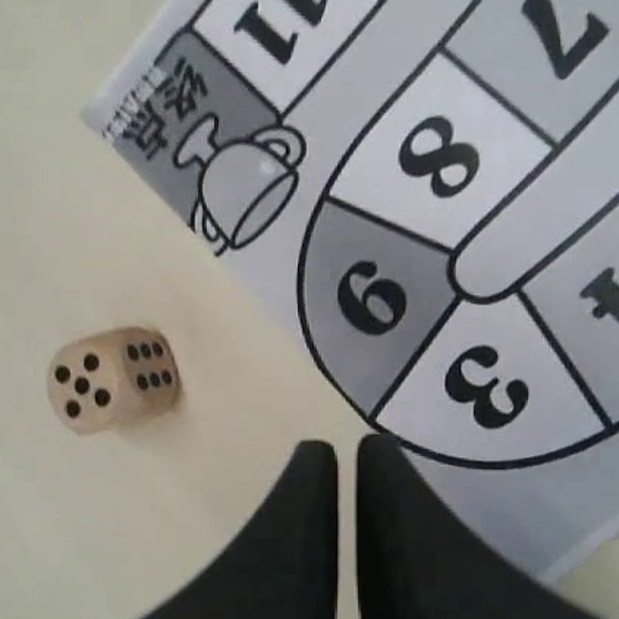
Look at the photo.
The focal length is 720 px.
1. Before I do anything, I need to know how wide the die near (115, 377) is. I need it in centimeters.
2.8
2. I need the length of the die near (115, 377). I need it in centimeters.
4.0
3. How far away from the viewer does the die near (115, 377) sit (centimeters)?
21.7
